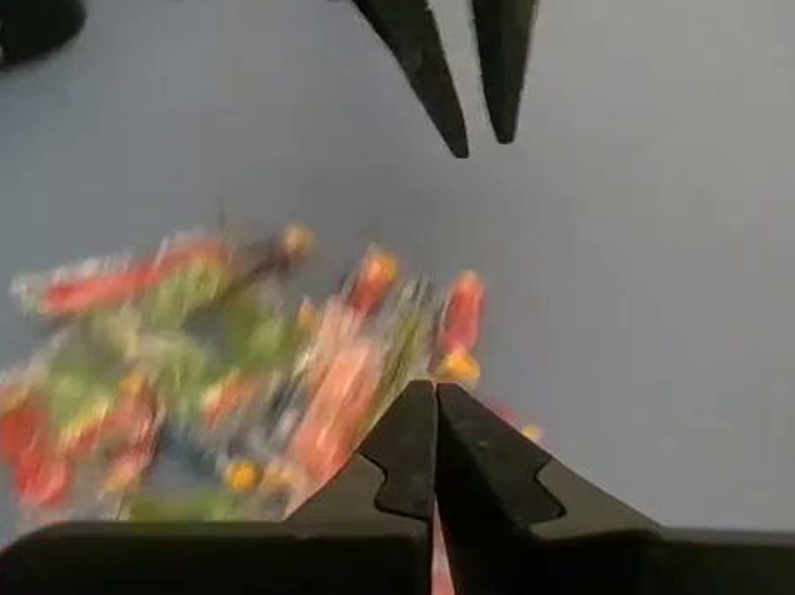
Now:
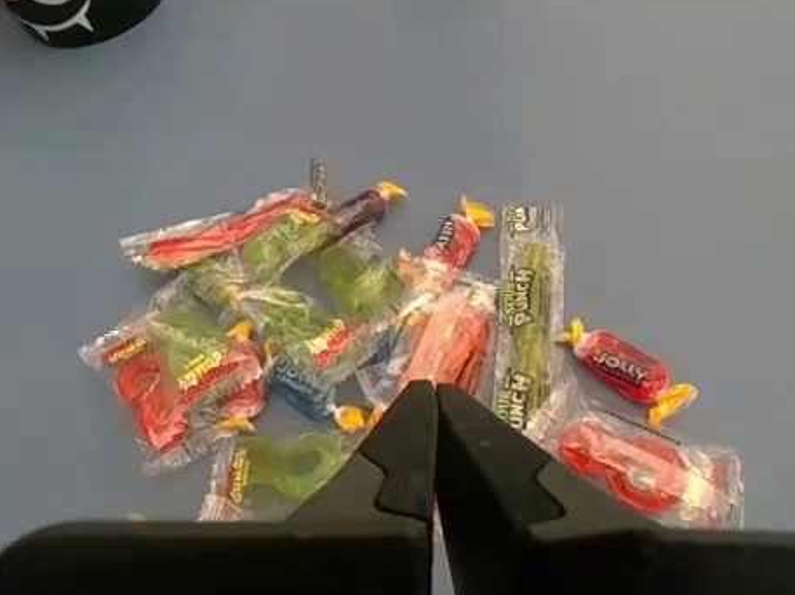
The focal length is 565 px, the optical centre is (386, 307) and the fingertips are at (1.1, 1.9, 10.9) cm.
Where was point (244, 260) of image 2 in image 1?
[141, 308]
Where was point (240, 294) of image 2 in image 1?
[134, 345]
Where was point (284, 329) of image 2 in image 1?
[177, 382]
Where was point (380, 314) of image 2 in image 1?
[278, 365]
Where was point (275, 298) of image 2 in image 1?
[171, 349]
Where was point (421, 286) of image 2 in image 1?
[323, 336]
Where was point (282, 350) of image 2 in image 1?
[174, 404]
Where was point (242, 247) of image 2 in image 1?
[141, 295]
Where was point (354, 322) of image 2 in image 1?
[250, 374]
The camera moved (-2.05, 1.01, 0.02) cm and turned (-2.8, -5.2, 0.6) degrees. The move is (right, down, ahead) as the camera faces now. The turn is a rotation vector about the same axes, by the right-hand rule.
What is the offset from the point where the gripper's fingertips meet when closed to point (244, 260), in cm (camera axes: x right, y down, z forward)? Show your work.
Same point in image 1: (141, 308)
Lens distortion: small
Without the rotation = (141, 308) rotated by (2.8, 5.2, -0.6) degrees = (199, 283)
Parallax in x = 199 − 244 = -45 px
Pixels from centre = 199 − 386 = -187 px
Depth = (focal length × move right − pixels from centre × move ahead) ÷ parallax = (565 × (-2.05) − (-187) × 0.02) ÷ (-45) = (-1158.25 − (-3.74)) ÷ (-45) = -1154.51 ÷ (-45) = 25.7 cm
Right of the camera = (x − centre x) × depth ÷ focal length = (244 − 386) × 25.7 ÷ 565 = -6.5 cm
Down from the camera = (y − centre y) × depth ÷ focal length = (260 − 307) × 25.7 ÷ 565 = -2.1 cm
Offset = (right, down, depth) − fingertips = (-6.5, -2.1, 25.7) − (1.1, 1.9, 10.9) = (-7.6, -4.0, 14.8) cm
Would the fingertips close on that exact spot? no
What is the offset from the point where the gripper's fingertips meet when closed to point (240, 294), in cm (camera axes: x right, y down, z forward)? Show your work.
Same point in image 1: (134, 345)
Lens distortion: small
Without the rotation = (134, 345) rotated by (2.8, 5.2, -0.6) degrees = (194, 319)
Parallax in x = 194 − 240 = -46 px
Pixels from centre = 194 − 386 = -192 px
Depth = (focal length × move right − pixels from centre × move ahead) ÷ parallax = (565 × (-2.05) − (-192) × 0.02) ÷ (-46) = (-1158.25 − (-3.84)) ÷ (-46) = -1154.41 ÷ (-46) = 25.1 cm
Right of the camera = (x − centre x) × depth ÷ focal length = (240 − 386) × 25.1 ÷ 565 = -6.5 cm
Down from the camera = (y − centre y) × depth ÷ focal length = (294 − 307) × 25.1 ÷ 565 = -0.6 cm
Offset = (right, down, depth) − fingertips = (-6.5, -0.6, 25.1) − (1.1, 1.9, 10.9) = (-7.6, -2.5, 14.2) cm
Would the fingertips close on that exact spot? no
